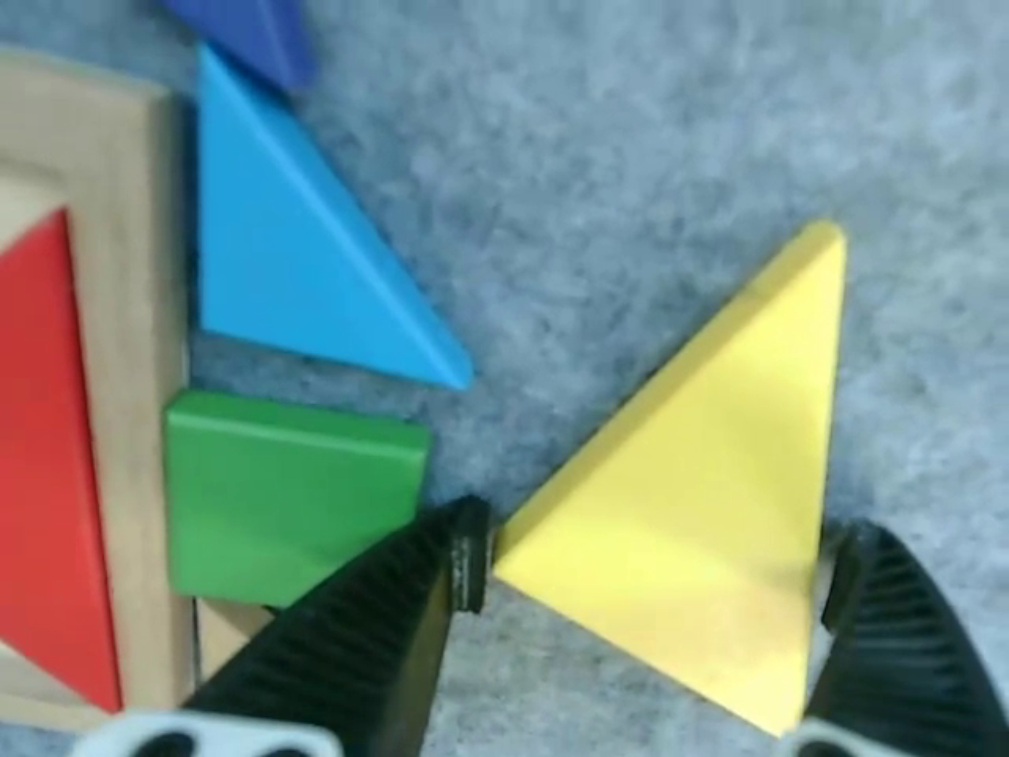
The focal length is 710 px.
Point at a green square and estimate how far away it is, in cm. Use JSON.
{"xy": [284, 491], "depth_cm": 10.2}
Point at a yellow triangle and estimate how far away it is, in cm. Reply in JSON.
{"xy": [694, 519], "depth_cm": 10.0}
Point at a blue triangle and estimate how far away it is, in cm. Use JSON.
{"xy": [284, 253], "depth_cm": 8.3}
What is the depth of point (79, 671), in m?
0.12
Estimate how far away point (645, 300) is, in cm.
9.4
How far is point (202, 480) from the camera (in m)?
0.10
